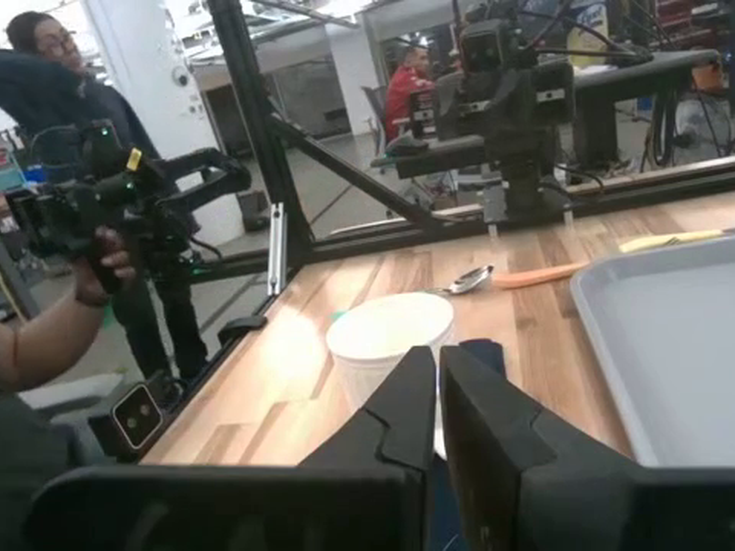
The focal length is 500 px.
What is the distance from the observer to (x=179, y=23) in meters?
3.611

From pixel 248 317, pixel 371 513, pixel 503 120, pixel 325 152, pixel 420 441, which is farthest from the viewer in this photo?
pixel 325 152

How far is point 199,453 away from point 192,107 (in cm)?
381.2

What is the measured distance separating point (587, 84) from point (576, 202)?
0.602m

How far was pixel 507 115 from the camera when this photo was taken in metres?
0.534

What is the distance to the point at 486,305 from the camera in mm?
526

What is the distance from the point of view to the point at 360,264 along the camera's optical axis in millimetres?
756

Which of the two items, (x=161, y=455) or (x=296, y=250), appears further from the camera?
(x=296, y=250)

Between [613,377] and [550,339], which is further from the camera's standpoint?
[550,339]

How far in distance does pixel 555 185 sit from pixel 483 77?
237mm

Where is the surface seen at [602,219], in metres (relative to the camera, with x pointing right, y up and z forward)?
(0.325, 0.077, 0.671)

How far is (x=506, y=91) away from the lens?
0.525 metres

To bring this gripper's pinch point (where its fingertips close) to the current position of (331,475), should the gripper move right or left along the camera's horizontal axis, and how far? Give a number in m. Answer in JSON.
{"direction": "left", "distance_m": 0.018}

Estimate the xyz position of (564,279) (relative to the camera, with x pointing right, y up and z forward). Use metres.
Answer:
(0.217, -0.004, 0.536)

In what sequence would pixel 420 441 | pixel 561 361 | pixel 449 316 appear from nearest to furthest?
pixel 420 441 < pixel 449 316 < pixel 561 361

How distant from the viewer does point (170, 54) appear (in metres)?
3.628

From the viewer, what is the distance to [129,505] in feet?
0.117

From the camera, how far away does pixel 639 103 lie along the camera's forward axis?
45.21 inches

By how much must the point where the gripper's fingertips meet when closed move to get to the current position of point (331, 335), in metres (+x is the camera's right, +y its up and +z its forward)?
(-0.039, -0.021, 0.226)

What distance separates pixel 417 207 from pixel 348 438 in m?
0.712

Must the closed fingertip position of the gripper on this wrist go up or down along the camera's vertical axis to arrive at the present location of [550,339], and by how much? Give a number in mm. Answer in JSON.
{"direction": "down", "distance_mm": 37}

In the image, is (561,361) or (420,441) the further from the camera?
(561,361)

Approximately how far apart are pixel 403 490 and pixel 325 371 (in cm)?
45.9

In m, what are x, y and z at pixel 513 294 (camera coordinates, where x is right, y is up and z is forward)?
(0.160, -0.021, 0.536)

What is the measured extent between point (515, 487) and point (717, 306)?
1.472ft

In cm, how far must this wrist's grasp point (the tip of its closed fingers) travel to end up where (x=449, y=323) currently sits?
20.7

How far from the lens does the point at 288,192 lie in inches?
30.83
